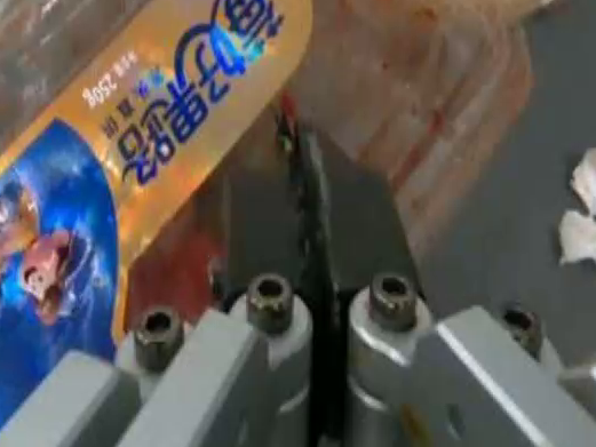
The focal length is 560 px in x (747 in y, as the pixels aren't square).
- At what distance from the camera does pixel (81, 392) appear? (in centimetres)
- About 7.1 centimeters from the camera.
- At what distance from the camera does pixel (349, 224) appear? (in centimetres)
- About 10.6 centimeters from the camera.
- At what distance from the camera does pixel (26, 346) appear? (in centimetres)
- About 11.1 centimeters from the camera.
- At what distance from the camera does pixel (522, 90) appear? (in centimetres)
- About 16.6 centimeters from the camera.
- At what distance from the camera does pixel (532, 246) appear? (in centimetres)
- About 15.0 centimeters from the camera.
